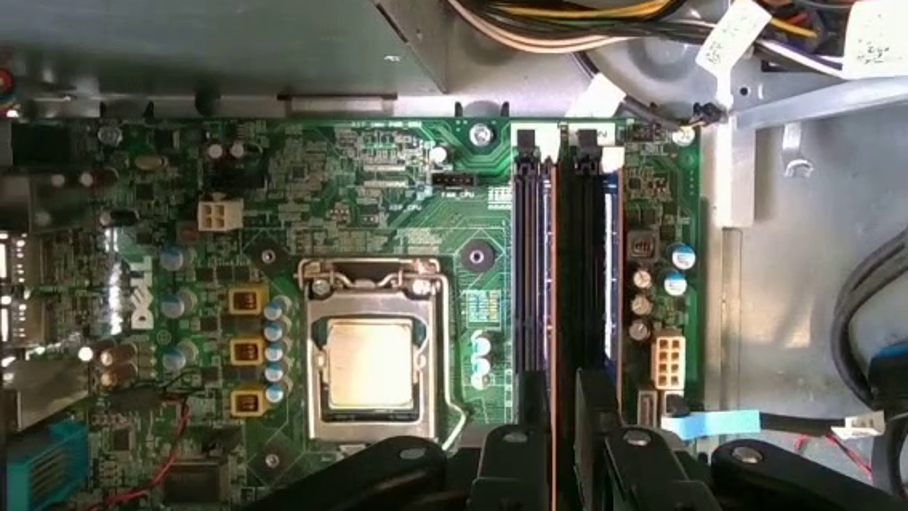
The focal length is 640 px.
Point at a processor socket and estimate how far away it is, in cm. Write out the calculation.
Pixel: (375, 309)
Edges: (308, 351), (442, 351)
Size in the image = 442 - 308 = 134 px
Actual size: about 4.7 cm
Distance = focal length * actual size / size in the image = 640 * 4.7 / 134 = 22.4 cm
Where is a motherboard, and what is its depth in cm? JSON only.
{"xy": [247, 298], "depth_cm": 22.2}
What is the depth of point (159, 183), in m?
0.225
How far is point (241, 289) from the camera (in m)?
0.220
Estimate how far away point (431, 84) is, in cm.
20.6
